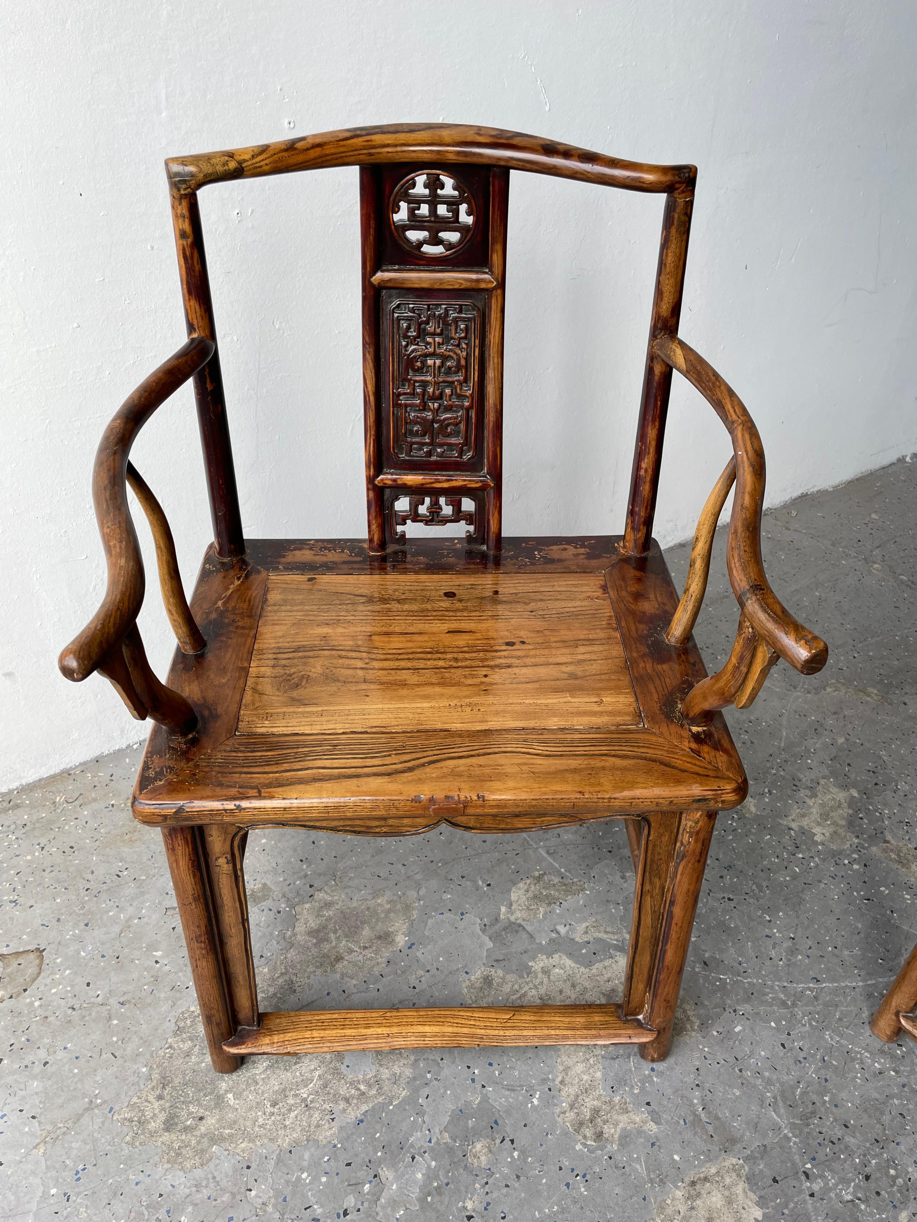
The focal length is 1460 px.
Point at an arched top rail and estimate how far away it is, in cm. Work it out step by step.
Pixel: (422, 149)
Edges: (169, 160), (693, 168)
Apparent size = sqrt((693 - 169)^2 + (168 - 160)^2) = 524 px
Real size ≈ 54.3 cm
Depth = focal length * real size / apparent size = 1460 * 54.3 / 524 = 151.3 cm
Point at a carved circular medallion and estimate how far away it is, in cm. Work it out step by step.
Pixel: (432, 213)
Edges: (417, 174), (448, 253)
Apparent size = sqrt((448 - 417)^2 + (253 - 174)^2) = 85 px
Real size ≈ 9.2 cm
Depth = focal length * real size / apparent size = 1460 * 9.2 / 85 = 158.0 cm
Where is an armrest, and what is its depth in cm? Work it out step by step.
Pixel: (127, 563)
Edges: (131, 710), (164, 362)
Apparent size = sqrt((164 - 131)^2 + (710 - 362)^2) = 350 px
Real size ≈ 32.4 cm
Depth = focal length * real size / apparent size = 1460 * 32.4 / 350 = 135.2 cm
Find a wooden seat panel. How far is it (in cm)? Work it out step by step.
Pixel: (433, 696)
Edges: (179, 691), (721, 720)
Apparent size = sqrt((721 - 179)^2 + (720 - 691)^2) = 543 px
Real size ≈ 56.5 cm
Depth = focal length * real size / apparent size = 1460 * 56.5 / 543 = 151.9 cm
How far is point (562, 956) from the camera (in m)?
1.802
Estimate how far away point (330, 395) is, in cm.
203.2
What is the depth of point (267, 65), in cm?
173.4
